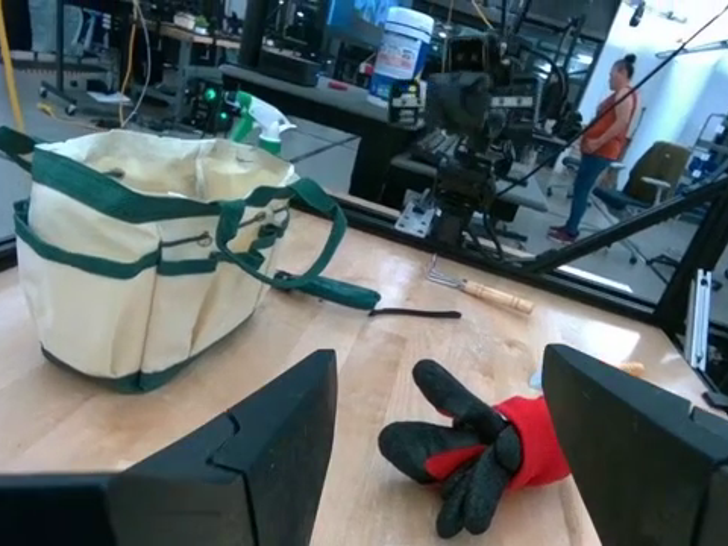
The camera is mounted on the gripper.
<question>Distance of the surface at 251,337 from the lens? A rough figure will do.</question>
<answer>17 inches</answer>
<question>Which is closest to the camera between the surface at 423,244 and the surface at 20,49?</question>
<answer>the surface at 423,244</answer>
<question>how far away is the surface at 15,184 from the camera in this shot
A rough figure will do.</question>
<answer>104 inches</answer>
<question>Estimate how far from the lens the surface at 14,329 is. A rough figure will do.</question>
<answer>14 inches</answer>
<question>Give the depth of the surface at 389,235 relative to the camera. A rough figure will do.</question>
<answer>30 inches</answer>
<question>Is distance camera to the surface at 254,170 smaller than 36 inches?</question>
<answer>yes</answer>
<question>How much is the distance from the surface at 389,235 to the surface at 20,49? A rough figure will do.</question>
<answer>200 inches</answer>
